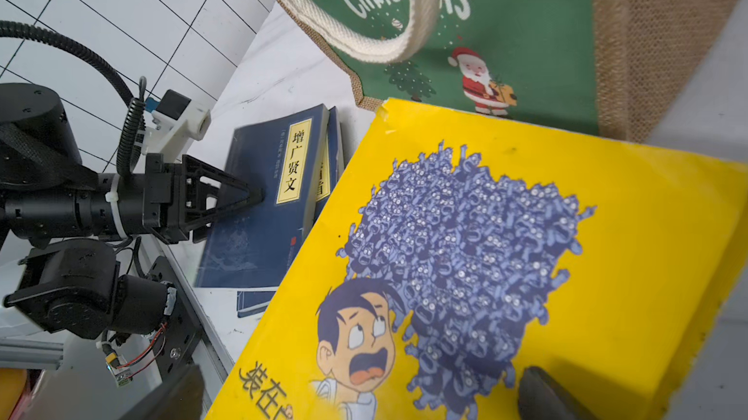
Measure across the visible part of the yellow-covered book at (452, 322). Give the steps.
Actual size: about 15.9 cm
Edge pixels: (278, 290), (689, 366)
Size in pixels = sqrt((689 - 278)^2 + (366 - 290)^2) = 418 px
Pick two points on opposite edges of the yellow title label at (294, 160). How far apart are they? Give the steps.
Actual size: about 8.8 cm
Edge pixels: (287, 202), (302, 121)
Size in pixels = sqrt((302 - 287)^2 + (202 - 121)^2) = 82 px
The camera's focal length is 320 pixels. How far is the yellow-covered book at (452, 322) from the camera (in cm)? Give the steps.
Depth = focal length * actual size / size in pixels = 320 * 15.9 / 418 = 12.2 cm
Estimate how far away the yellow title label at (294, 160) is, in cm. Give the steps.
Depth = focal length * actual size / size in pixels = 320 * 8.8 / 82 = 34.3 cm
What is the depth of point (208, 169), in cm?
31.6
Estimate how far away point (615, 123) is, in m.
0.169
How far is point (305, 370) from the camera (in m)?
0.144
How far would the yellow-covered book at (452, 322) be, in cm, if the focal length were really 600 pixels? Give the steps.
Depth = focal length * actual size / size in pixels = 600 * 15.9 / 418 = 22.8 cm
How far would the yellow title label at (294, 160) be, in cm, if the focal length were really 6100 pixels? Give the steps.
Depth = focal length * actual size / size in pixels = 6100 * 8.8 / 82 = 654.6 cm
